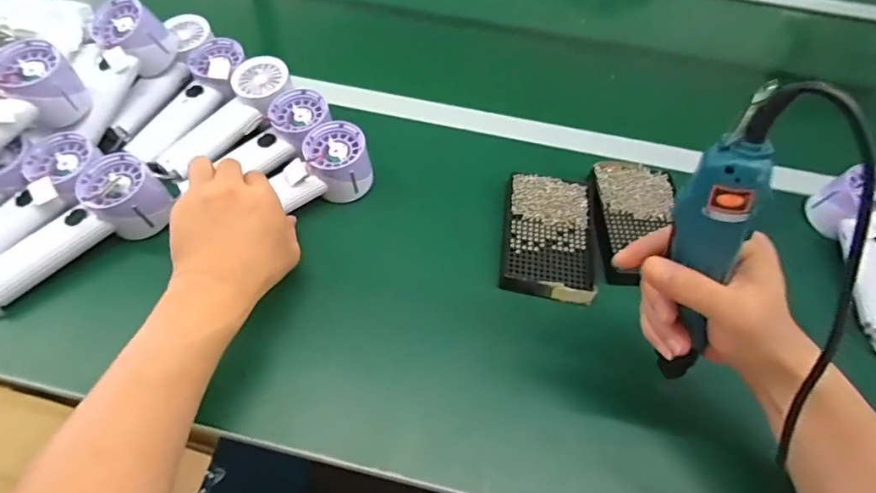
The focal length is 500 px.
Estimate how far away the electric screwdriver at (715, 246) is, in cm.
32.5
